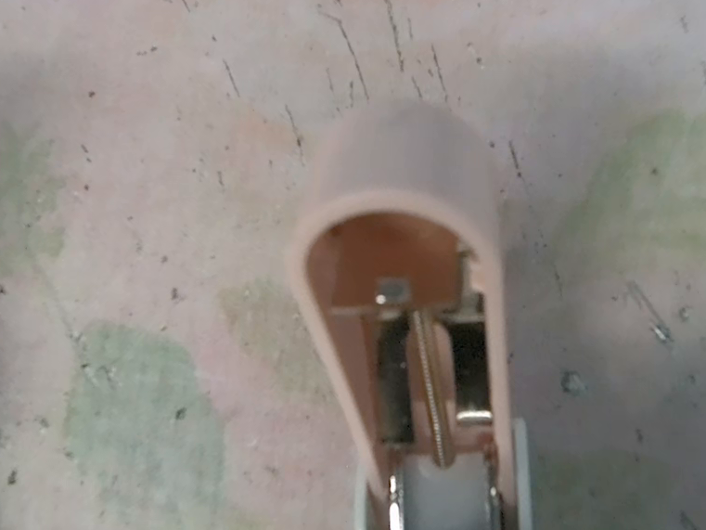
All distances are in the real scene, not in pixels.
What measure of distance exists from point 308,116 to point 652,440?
95 millimetres

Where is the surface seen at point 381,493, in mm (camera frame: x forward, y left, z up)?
(91, -5, -31)

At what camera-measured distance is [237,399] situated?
0.433ft

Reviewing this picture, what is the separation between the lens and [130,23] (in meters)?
0.160

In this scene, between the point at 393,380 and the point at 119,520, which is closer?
the point at 393,380

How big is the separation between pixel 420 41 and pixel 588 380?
0.254 feet

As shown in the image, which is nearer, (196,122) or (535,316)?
(535,316)

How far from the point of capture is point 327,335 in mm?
75

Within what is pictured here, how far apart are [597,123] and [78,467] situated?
0.126 meters

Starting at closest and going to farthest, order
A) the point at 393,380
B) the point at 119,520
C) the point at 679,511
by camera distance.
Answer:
the point at 393,380
the point at 679,511
the point at 119,520

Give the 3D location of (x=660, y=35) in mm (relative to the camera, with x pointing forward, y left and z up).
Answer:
(126, -66, 46)

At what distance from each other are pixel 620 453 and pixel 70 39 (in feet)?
0.498

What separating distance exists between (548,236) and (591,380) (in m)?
0.028

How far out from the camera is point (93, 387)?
0.462ft

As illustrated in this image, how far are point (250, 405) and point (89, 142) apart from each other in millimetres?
70

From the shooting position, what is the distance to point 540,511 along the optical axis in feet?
0.366

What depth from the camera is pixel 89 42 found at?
6.35 inches

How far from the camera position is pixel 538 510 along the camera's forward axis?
4.40 inches

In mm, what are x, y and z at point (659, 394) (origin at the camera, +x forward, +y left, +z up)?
(111, -58, -23)

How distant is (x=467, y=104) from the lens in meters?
0.133

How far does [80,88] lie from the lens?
6.25 inches

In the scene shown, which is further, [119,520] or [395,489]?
[119,520]

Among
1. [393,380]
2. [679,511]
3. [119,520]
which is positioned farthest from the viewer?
[119,520]
